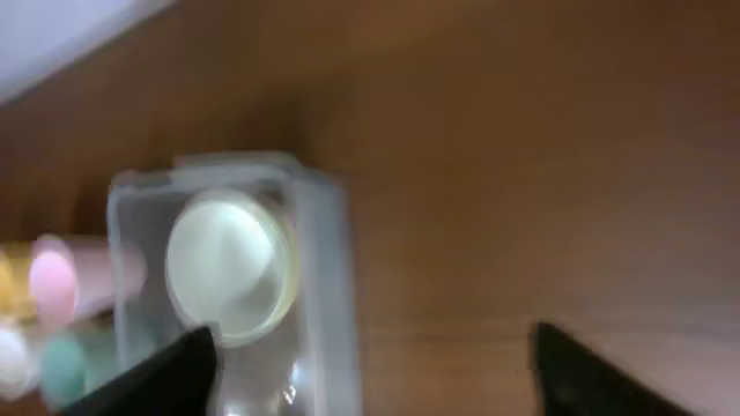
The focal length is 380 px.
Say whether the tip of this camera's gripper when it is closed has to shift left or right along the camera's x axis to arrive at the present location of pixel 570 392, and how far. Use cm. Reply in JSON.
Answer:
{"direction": "right", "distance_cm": 4.1}

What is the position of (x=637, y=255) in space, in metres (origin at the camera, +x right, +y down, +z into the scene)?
(0.194, 0.035, 0.265)

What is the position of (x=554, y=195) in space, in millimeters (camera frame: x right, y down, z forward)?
(143, -8, 285)

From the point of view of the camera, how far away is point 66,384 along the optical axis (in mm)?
398

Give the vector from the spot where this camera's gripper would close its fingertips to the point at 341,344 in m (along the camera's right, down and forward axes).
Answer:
(-0.022, 0.088, 0.238)

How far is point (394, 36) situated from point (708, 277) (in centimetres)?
29.7

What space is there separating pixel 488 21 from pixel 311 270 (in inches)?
9.58

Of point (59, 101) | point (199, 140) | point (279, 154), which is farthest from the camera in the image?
point (59, 101)

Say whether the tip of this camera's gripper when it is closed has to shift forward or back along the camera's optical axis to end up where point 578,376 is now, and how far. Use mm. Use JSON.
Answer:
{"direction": "back", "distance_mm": 23}

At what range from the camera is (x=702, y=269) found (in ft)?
0.827

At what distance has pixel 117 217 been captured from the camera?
32.1 centimetres

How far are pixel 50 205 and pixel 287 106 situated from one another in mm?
400

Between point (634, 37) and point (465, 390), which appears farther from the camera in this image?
point (465, 390)

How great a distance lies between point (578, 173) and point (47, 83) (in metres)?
0.661

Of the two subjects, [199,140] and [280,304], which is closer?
[280,304]

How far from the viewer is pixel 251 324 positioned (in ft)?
1.070

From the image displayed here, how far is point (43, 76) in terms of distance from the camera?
20.21 inches

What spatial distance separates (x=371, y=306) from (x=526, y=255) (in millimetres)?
140

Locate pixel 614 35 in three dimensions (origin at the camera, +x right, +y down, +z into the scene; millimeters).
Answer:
(180, -124, 269)

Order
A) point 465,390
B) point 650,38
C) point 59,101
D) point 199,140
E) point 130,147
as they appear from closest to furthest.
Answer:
1. point 650,38
2. point 465,390
3. point 199,140
4. point 130,147
5. point 59,101

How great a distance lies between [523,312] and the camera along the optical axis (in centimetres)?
29.4

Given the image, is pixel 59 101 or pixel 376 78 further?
pixel 59 101

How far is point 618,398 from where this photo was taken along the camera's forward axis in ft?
0.201

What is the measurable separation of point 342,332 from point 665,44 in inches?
13.08

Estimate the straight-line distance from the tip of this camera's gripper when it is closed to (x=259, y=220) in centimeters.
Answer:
22.4

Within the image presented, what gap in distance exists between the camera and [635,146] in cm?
26.5

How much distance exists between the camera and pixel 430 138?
32.0 cm
